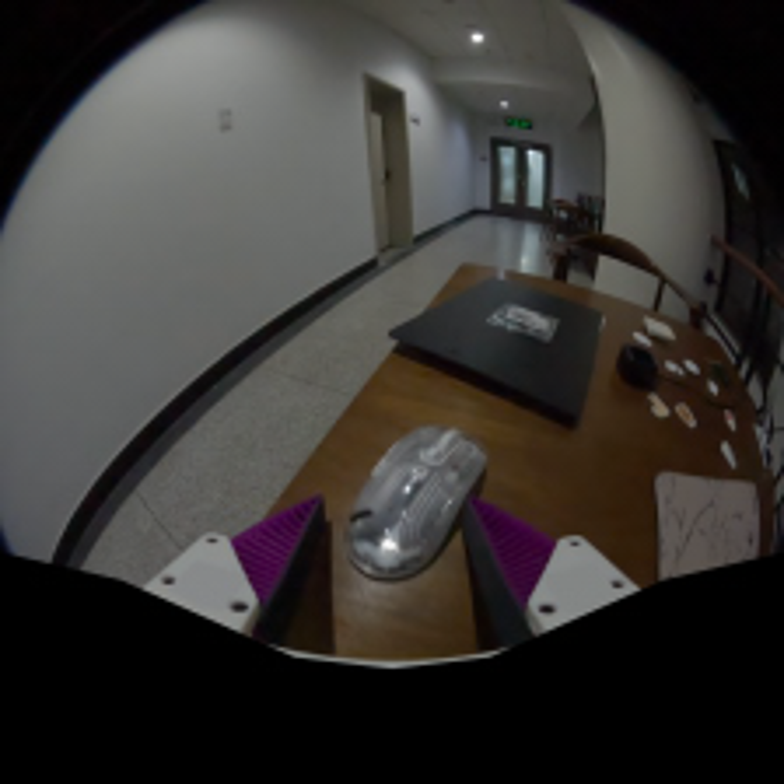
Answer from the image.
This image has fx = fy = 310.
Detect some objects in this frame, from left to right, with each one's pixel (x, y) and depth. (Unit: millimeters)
- transparent computer mouse: [404, 516], 173 mm
- glass double door: [519, 187], 4978 mm
- black laptop: [526, 341], 343 mm
- wooden chair: [593, 246], 954 mm
- black round object: [635, 365], 275 mm

